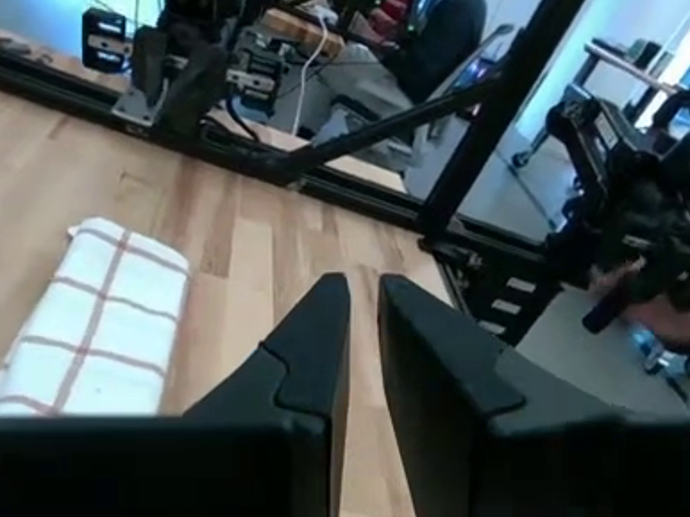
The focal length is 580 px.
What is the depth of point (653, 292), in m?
0.738
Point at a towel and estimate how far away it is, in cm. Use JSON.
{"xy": [90, 351], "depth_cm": 41.1}
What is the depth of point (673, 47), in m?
4.372
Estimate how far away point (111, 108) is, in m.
0.741
